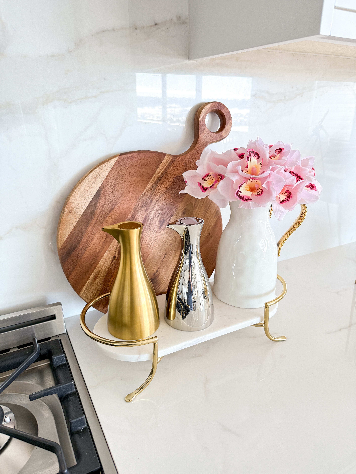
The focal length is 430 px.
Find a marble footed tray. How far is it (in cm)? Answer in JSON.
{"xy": [183, 338], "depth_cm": 84.8}
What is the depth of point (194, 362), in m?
0.892
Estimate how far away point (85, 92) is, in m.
0.874
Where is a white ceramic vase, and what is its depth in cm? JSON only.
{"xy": [247, 259], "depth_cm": 89.4}
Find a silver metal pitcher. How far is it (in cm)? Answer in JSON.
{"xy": [189, 281], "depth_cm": 84.4}
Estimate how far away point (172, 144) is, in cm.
100.1
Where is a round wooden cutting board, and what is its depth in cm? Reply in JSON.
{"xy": [136, 203], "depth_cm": 96.3}
